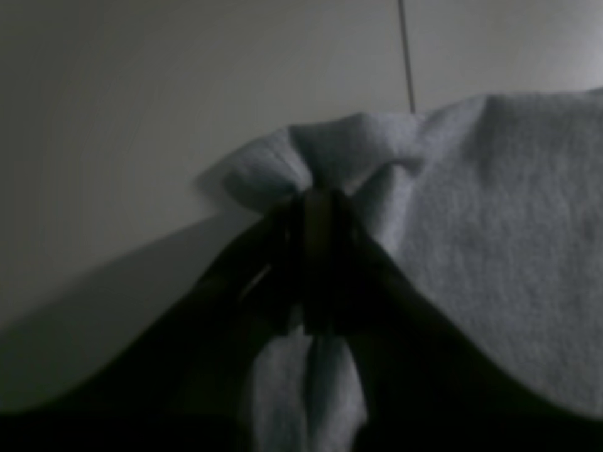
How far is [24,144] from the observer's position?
0.113 metres

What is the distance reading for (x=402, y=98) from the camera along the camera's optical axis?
0.382ft

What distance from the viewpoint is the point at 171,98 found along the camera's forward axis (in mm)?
114

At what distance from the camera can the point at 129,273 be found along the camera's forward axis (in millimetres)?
116

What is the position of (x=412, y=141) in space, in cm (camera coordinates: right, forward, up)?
(3.8, 11.6, 2.9)

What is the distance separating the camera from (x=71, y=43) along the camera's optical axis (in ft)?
0.369

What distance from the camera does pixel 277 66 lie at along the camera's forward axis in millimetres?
114

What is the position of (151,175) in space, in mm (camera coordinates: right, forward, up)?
(-50, 115, 17)

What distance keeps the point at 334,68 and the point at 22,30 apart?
0.102 meters

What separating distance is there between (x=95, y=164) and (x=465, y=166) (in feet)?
0.410

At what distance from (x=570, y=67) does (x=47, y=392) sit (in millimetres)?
214

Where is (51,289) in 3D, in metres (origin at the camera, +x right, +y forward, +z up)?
(-0.083, 0.115, -0.021)

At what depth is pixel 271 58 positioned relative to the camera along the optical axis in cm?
11.4

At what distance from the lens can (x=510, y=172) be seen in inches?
4.70

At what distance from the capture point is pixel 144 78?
0.372ft

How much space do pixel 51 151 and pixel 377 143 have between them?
0.107 meters

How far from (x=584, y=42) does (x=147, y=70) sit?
0.152 meters

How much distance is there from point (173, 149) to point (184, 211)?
0.021m
